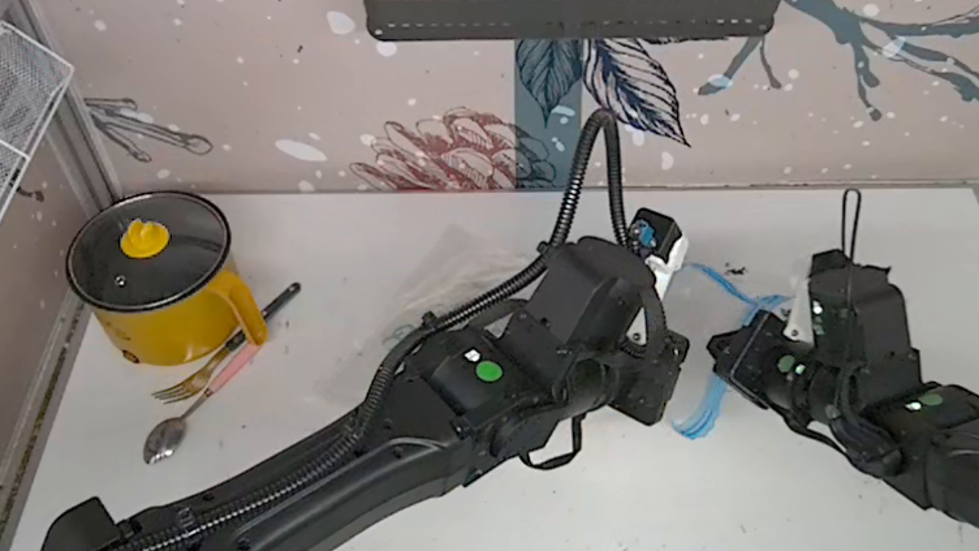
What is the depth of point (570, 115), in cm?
120.1
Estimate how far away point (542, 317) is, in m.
0.589
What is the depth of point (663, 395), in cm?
68.2
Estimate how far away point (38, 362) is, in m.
1.124
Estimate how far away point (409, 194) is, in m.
1.269
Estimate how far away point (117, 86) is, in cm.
114.5
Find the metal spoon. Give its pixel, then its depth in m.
(165, 438), 1.010 m
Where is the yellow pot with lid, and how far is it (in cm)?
(160, 282), 98.3 cm
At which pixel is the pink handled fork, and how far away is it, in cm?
(176, 417), 100.9 cm
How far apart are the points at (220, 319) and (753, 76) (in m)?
0.686
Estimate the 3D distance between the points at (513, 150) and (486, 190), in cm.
7.6
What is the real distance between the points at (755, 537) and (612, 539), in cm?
14.2
